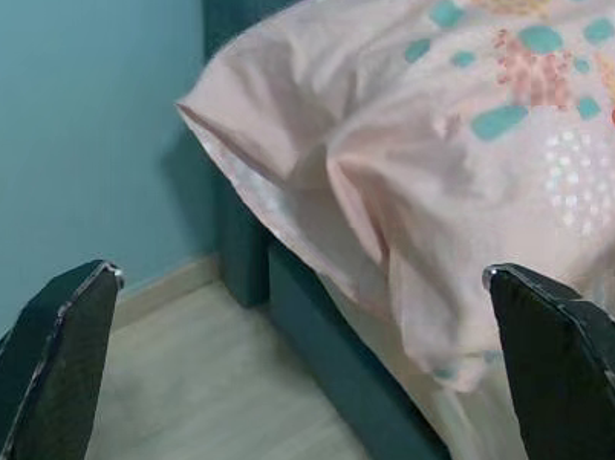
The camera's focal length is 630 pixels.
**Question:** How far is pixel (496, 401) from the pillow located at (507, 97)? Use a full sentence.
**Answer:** The distance of pixel (496, 401) from the pillow located at (507, 97) is about 23.7 centimetres.

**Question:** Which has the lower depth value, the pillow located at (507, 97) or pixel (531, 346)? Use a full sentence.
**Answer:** Between the pillow located at (507, 97) and pixel (531, 346), the one that comes first in depth is pixel (531, 346).

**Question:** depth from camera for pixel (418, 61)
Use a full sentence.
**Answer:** The estimated depth of pixel (418, 61) from the camera is 47.8 centimetres.

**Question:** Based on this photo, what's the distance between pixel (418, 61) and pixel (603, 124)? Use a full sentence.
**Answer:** Measured point to point, pixel (418, 61) and pixel (603, 124) are 13.7 centimetres apart.

